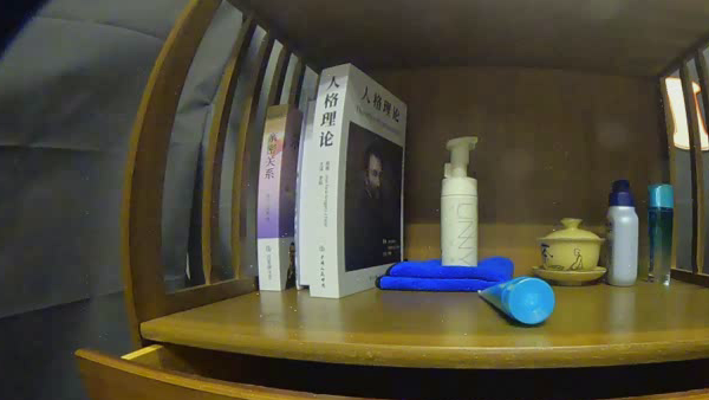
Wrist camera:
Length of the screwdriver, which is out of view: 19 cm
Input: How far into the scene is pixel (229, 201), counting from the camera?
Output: 0.405m
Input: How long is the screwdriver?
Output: The screwdriver is 19 cm long.
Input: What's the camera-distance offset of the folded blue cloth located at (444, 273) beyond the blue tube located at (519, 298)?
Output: 0.163m
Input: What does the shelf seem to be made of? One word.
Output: Wood
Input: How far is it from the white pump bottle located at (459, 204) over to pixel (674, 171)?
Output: 0.328m
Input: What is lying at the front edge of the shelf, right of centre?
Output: It is a blue squeeze tube lying on its side.
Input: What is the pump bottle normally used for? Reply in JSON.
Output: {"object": "pump bottle", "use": "dispensing liquid or foam"}
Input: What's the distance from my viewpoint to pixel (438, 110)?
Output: 0.564m
